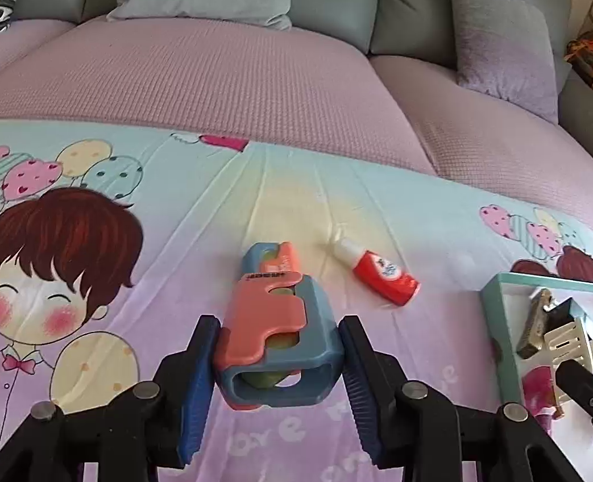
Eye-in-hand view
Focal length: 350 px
<question>How much further away from here is the point at (247, 212) than the point at (230, 361)? (in mm) Return JSON.</question>
<answer>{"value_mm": 195}</answer>
<question>Which one is farther, camera-wise: the point at (146, 86) or the point at (54, 350)? Return JSON.</question>
<answer>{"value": "point at (146, 86)"}</answer>
<question>Give the 3D distance separating the point at (378, 331) and the point at (54, 350). (in mm) Return JSON.</question>
<answer>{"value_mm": 228}</answer>
